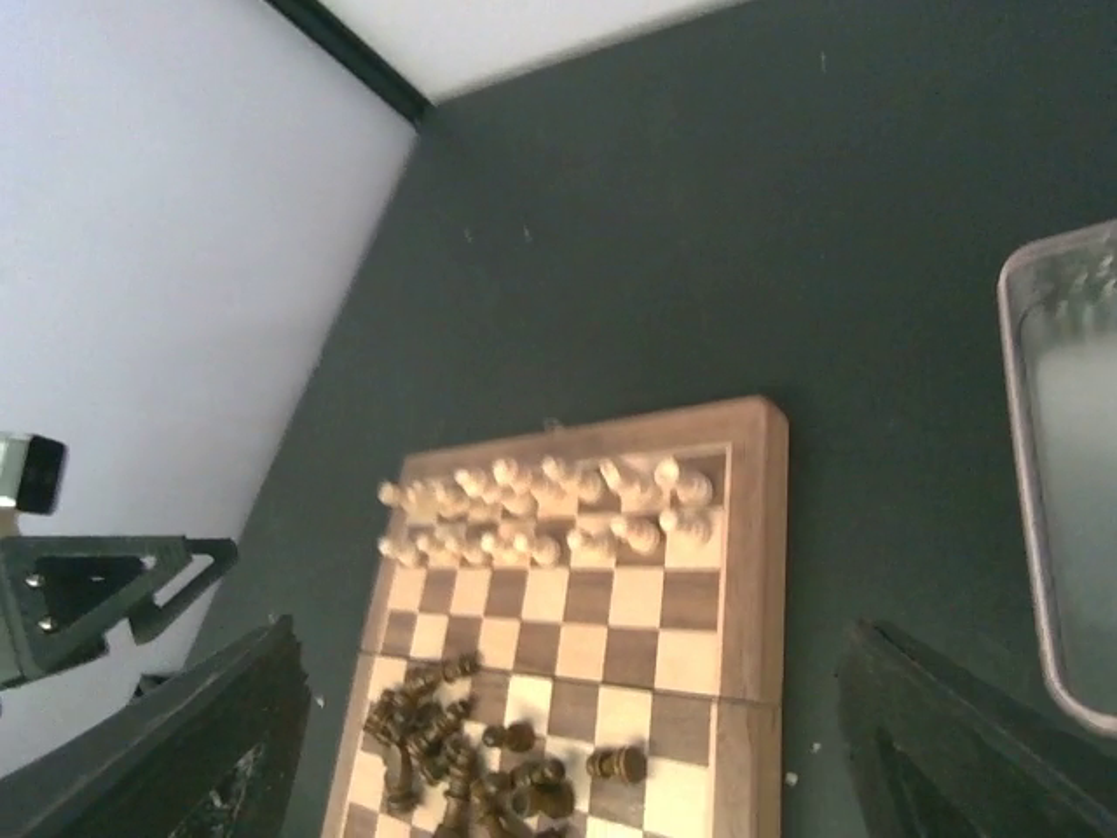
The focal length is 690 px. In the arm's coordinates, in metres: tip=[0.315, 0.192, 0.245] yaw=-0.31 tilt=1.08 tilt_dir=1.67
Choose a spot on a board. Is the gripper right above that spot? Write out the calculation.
Board: at (653, 650)
Spot straight below the gripper: (944, 739)
Offset right in the picture ≈ -0.113 m
Offset up in the picture ≈ 0.044 m
Picture right, in the arm's axes = (cos(yaw), sin(yaw)) = (cos(-0.31), sin(-0.31)) = (0.952, -0.305)
Picture up, in the arm's axes = (-sin(yaw), cos(yaw)) = (0.305, 0.952)
Move = offset right × picture right + offset up × picture up = -0.113 × (0.952, -0.305) + 0.044 × (0.305, 0.952) = (-0.094, 0.076) m
Goal = tip + move = (0.315, 0.192) + (-0.094, 0.076) = (0.221, 0.268) m
Length of the move = √((-0.094)² + 0.076²) = 0.121 m
Lined up (within 0.02 m)? 0.121 ≥ 0.02, so no
